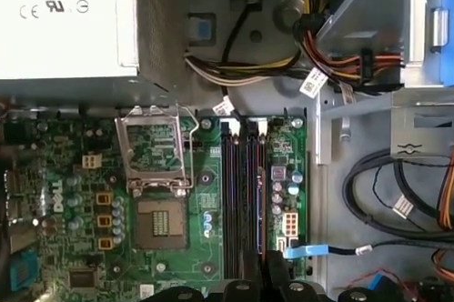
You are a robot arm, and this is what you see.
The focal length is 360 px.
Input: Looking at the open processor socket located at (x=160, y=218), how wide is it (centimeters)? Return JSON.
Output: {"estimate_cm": 4.2}
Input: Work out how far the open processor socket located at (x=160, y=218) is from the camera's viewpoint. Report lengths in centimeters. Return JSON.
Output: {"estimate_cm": 29.1}
